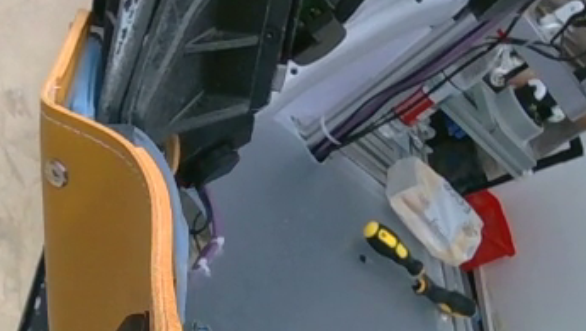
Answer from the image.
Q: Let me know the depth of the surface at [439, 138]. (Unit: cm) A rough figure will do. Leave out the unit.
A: 146
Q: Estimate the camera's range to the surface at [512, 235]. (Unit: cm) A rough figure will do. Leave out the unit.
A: 322
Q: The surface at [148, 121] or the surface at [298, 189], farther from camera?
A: surface at [298, 189]
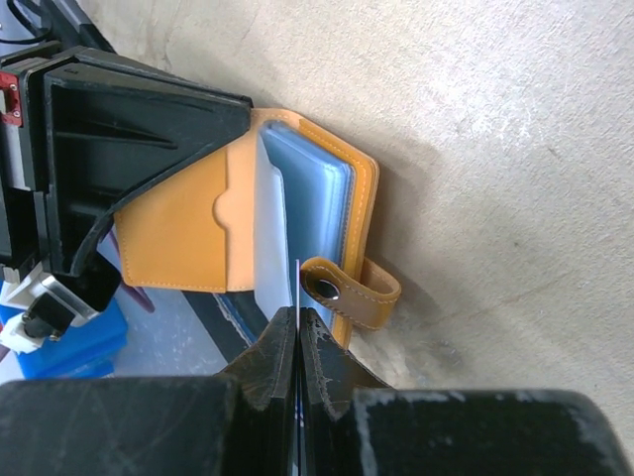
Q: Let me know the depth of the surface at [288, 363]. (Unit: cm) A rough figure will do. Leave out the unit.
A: 9
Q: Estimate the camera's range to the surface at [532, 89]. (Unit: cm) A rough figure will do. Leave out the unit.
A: 13
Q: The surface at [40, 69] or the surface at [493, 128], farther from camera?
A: surface at [40, 69]
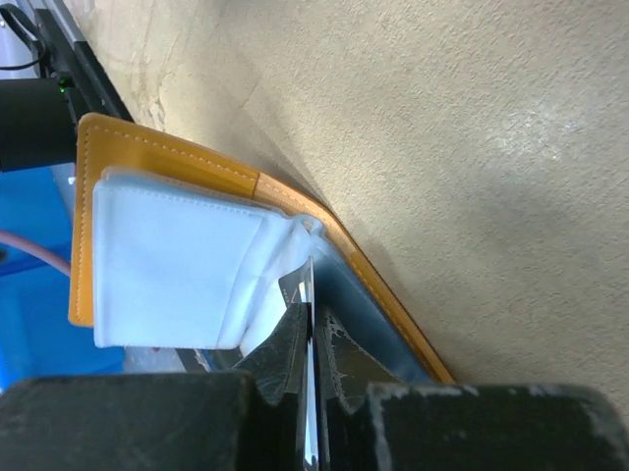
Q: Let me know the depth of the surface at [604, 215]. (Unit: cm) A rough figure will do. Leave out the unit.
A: 8
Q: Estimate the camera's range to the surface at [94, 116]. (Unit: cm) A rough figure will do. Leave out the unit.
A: 13
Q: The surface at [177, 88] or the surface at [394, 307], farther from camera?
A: surface at [177, 88]
